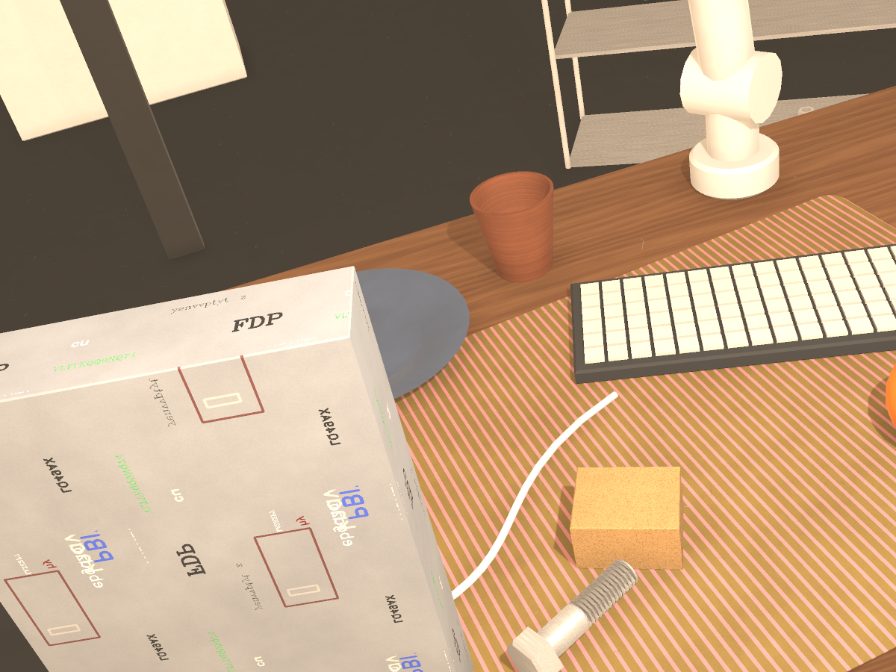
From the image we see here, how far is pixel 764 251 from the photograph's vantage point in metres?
0.952

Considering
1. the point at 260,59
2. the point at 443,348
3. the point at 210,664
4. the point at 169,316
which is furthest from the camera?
the point at 260,59

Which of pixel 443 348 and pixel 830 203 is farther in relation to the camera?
pixel 830 203

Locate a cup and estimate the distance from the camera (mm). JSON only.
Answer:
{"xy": [519, 231], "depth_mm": 946}

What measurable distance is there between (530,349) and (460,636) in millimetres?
337

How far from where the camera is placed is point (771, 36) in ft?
7.098

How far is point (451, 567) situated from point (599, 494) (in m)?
0.117

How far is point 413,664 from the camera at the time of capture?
56.5 cm

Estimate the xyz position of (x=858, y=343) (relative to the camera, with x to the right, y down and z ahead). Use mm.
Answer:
(319, 6, 808)

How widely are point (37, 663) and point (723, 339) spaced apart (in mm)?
1210

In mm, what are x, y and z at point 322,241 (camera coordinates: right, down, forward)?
(-291, -220, 2415)

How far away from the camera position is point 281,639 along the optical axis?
0.548 metres

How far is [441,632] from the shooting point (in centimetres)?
54.9

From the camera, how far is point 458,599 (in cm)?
70.0

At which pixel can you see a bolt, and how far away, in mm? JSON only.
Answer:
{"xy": [571, 621], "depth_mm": 639}

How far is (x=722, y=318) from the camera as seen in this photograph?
2.822 feet

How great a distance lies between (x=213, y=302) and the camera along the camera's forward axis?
0.477 metres

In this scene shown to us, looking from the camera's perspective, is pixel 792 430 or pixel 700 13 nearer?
pixel 792 430

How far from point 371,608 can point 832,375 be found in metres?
0.444
